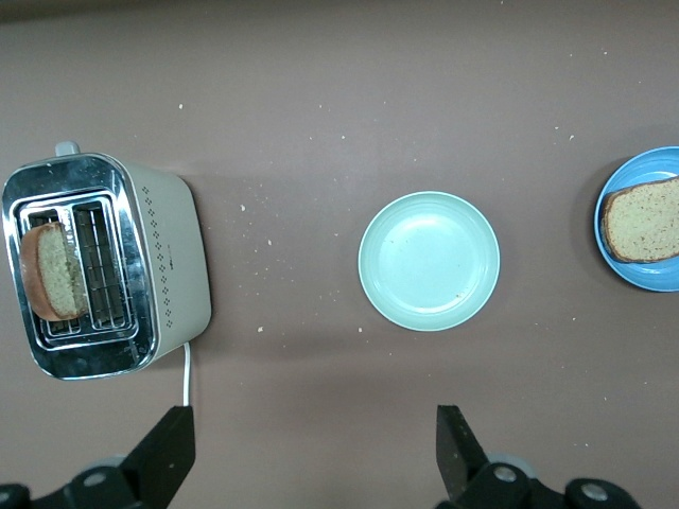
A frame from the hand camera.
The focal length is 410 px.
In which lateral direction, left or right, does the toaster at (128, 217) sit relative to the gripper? Left.
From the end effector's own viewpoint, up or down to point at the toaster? Up.
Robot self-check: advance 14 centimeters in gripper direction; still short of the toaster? Yes.
